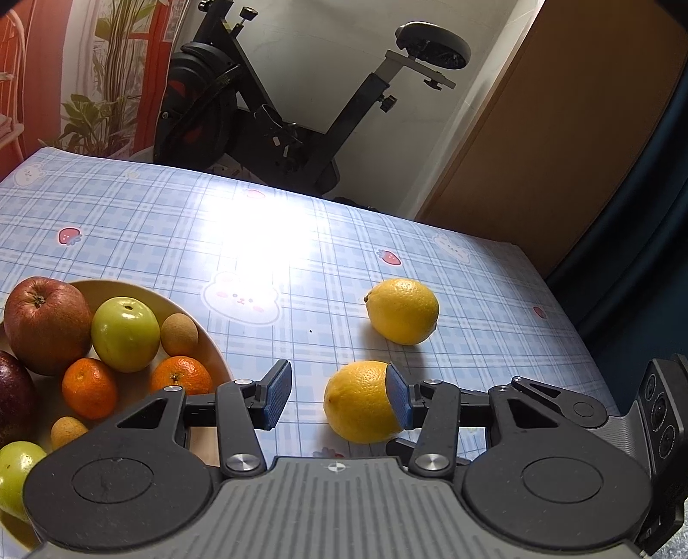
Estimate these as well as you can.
Which is more close to camera, point column 431, row 319 or point column 324, row 126? Reply in plain English.

Of point column 431, row 319 and point column 324, row 126, the lower depth value goes to point column 431, row 319.

Is point column 327, row 209 further back in the scene than point column 155, row 308? Reply YES or NO.

YES

is the camera less than 100 cm away from point column 487, row 81
Reply YES or NO.

YES

For this image, determine the depth of point column 541, row 320. Reply in plain English.

The depth of point column 541, row 320 is 41.1 cm.

Can you tell how far point column 342, row 422 is from the camera? Reply in plain English.

The image puts point column 342, row 422 at a depth of 18.3 cm.

What is the direct line distance between point column 324, row 126 and point column 327, row 209? Reply in plain English.

Between point column 324, row 126 and point column 327, row 209, the distance is 89.2 cm.

